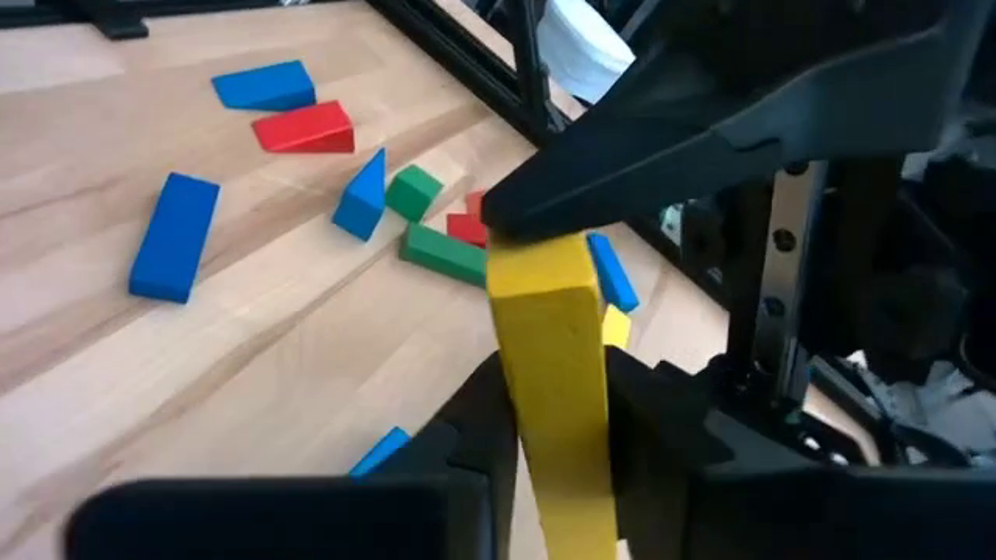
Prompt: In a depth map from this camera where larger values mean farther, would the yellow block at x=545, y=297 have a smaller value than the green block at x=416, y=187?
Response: yes

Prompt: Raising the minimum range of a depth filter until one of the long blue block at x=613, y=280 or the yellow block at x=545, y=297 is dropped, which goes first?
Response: the yellow block

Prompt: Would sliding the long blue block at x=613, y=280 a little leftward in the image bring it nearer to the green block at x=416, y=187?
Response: yes

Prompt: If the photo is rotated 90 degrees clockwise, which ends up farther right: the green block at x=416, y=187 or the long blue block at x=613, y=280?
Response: the green block

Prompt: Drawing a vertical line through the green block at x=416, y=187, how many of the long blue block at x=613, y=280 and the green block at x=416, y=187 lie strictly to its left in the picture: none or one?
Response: none

